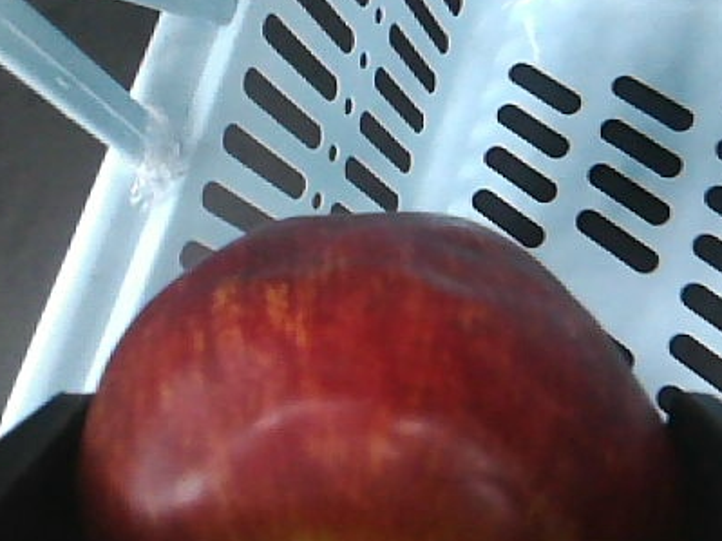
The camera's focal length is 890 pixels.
<question>Please determine how far apart the held apple at 377,455 and pixel 355,152 are. A rough figure will do.</question>
<answer>Approximately 17 centimetres.</answer>
<question>What distance is there between pixel 183,485 and pixel 592,18? A rough figure will do.</question>
<answer>Approximately 26 centimetres.</answer>
<question>What is the depth value of pixel 335,127? A rough figure will do.</question>
<answer>Approximately 24 centimetres.</answer>
